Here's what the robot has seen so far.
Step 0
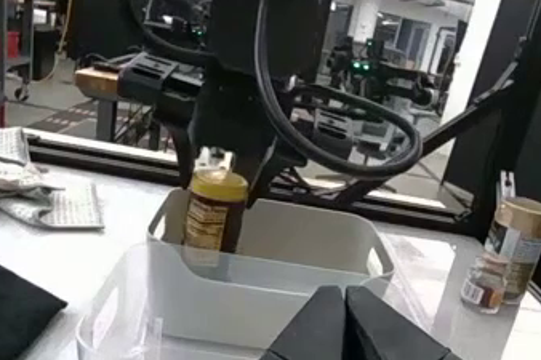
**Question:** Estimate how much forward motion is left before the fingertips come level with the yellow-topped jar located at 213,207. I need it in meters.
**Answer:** approx. 0.300 meters

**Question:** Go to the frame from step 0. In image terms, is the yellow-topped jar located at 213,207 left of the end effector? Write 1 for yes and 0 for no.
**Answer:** 1

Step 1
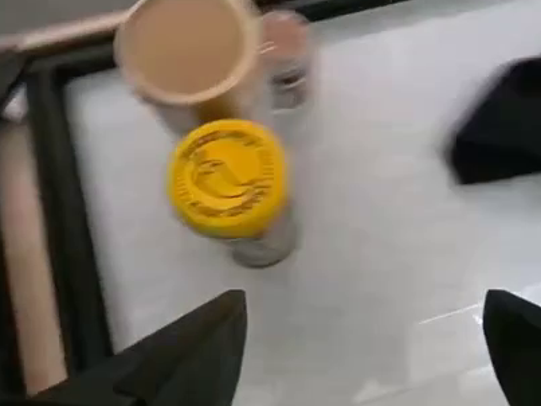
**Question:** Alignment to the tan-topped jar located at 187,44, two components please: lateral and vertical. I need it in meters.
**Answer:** 0.072 meters to the left, 0.069 meters up

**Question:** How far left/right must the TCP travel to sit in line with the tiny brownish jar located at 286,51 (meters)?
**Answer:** 0.037 meters to the left

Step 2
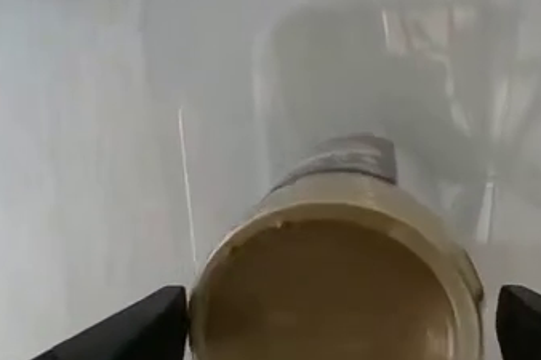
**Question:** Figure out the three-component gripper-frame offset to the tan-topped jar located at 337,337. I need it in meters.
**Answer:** 0.003 meters to the left, 0.001 meters down, 0.007 meters back

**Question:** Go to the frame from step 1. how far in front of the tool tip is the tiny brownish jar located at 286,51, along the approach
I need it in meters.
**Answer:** approx. 0.178 meters

